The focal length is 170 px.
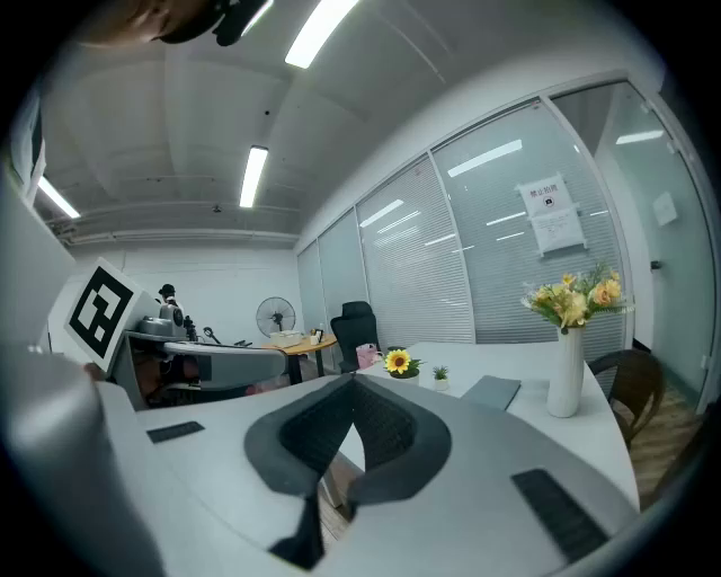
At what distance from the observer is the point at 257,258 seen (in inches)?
117.36

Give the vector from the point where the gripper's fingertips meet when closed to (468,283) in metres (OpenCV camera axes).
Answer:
(0.825, -0.112, 1.059)

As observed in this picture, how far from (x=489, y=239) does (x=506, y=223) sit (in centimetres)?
16.5

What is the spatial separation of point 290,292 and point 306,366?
1.496 meters

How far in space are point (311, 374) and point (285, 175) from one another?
332.4cm

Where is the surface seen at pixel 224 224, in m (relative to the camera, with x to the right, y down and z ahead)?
(-2.439, -1.192, 2.445)

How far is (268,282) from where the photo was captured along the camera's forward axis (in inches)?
120.78

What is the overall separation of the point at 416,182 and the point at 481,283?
108.6 centimetres

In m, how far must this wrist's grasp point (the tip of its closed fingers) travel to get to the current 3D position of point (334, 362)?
2.747

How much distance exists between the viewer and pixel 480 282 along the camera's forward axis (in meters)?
1.101

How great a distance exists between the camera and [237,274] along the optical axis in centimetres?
271.2

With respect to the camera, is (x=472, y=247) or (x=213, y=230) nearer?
(x=472, y=247)

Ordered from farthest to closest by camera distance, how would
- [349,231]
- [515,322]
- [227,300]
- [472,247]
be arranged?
1. [227,300]
2. [349,231]
3. [472,247]
4. [515,322]

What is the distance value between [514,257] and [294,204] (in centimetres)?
364.1

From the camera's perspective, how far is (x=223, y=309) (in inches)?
98.24

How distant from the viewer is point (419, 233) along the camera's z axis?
143.9 cm

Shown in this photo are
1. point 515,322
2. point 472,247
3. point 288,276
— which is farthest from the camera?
point 288,276

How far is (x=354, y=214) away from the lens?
205.1cm

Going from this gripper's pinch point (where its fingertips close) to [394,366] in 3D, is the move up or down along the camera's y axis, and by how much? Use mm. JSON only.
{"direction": "down", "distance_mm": 207}

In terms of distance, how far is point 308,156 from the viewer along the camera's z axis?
2.123 metres

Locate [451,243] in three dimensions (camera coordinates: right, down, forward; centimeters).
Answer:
(72.6, -37.9, 124.0)

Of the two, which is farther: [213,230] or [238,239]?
[238,239]

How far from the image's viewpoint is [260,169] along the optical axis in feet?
5.139

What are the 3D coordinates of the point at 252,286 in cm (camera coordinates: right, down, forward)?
(-202.3, -8.2, 286.5)

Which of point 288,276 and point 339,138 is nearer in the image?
point 339,138

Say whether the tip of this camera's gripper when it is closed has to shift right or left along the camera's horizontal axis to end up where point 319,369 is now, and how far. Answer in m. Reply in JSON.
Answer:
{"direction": "left", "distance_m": 0.512}

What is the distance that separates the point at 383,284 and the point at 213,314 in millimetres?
2892
